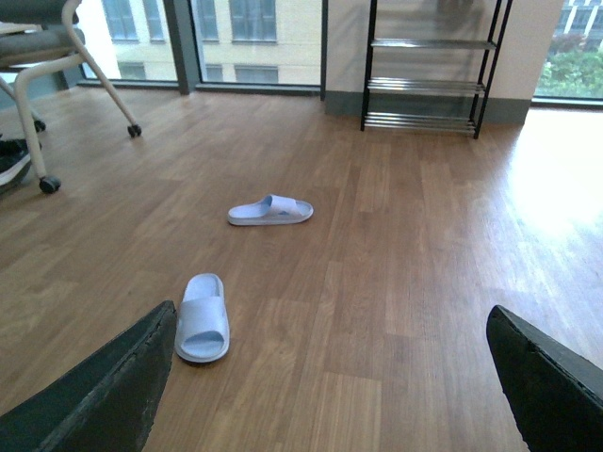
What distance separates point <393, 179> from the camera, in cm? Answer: About 130.4 centimetres from the camera.
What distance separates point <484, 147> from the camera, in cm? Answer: About 155.6 centimetres from the camera.
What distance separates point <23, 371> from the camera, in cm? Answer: About 65.8 centimetres from the camera.
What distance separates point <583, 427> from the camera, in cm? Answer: About 6.9 centimetres from the camera.
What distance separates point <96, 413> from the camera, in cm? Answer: About 6.7 centimetres from the camera.
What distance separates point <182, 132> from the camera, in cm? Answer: About 175.9 centimetres from the camera.
